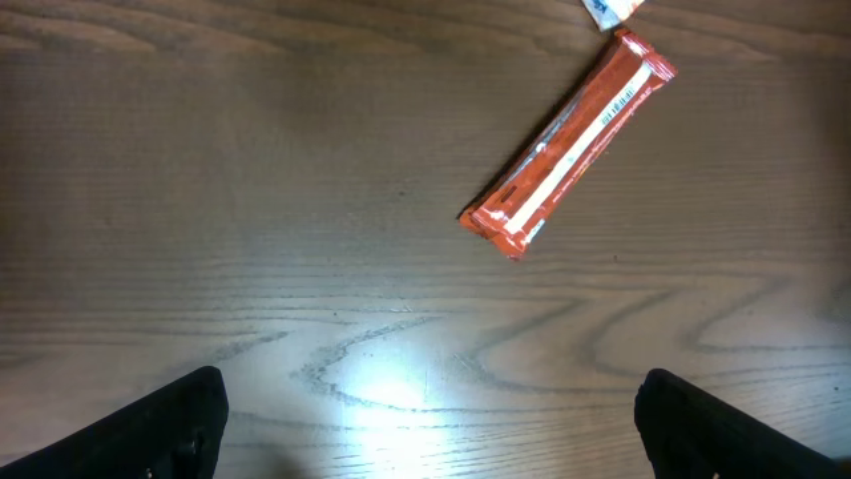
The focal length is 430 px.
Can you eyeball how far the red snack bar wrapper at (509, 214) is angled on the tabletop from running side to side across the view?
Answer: 50°.
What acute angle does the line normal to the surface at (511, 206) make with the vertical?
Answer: 8°.
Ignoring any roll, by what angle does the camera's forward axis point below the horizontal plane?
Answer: 77°.
